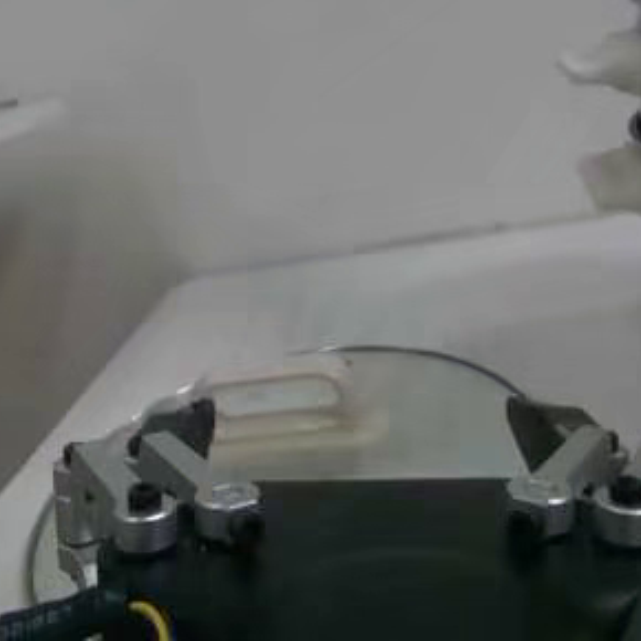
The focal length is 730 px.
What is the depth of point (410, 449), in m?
0.400
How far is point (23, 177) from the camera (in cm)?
77.2
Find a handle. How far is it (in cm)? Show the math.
Pixel: (631, 62)
Endpoints: (616, 89), (628, 32)
Size in pixels = sqrt((628 - 616)^2 + (89 - 32)^2) = 58 px
Actual size: about 2.8 cm
Depth = focal length * actual size / size in pixels = 730 * 2.8 / 58 = 35.2 cm
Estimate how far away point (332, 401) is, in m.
0.379
